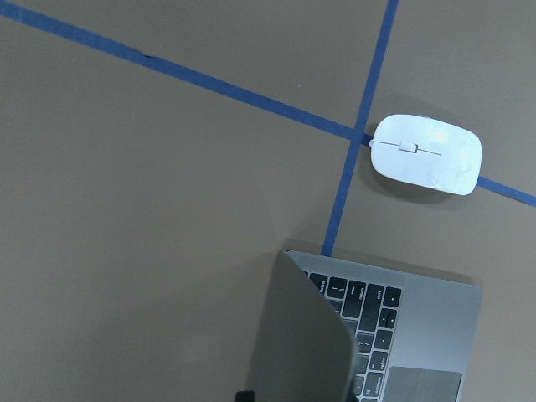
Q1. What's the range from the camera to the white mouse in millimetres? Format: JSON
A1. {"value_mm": 332}

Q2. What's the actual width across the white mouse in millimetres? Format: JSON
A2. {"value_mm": 57}

